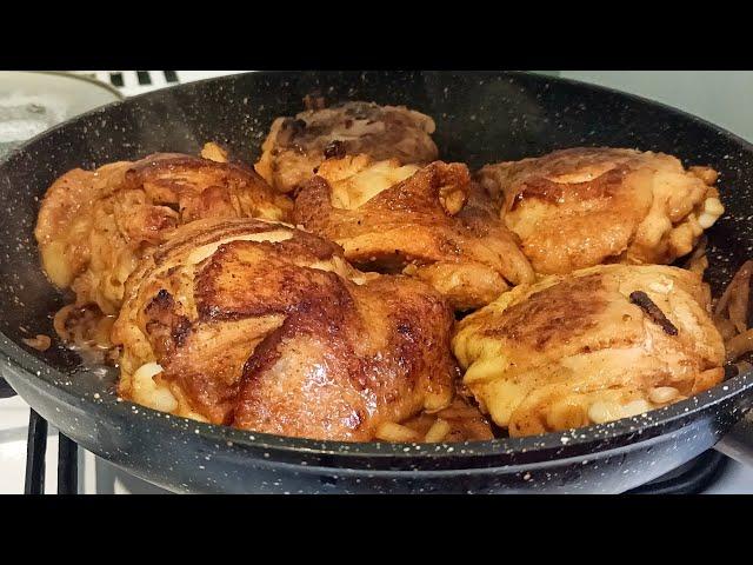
**real length of the cooked chicken piece seen at (280, 334), in m? Tell me briefly.**
Estimated 0.125 m.

**Let me know the depth of the cooked chicken piece seen at (280, 334). Answer in m. Tell me briefly.**
Somewhere near 0.412 m.

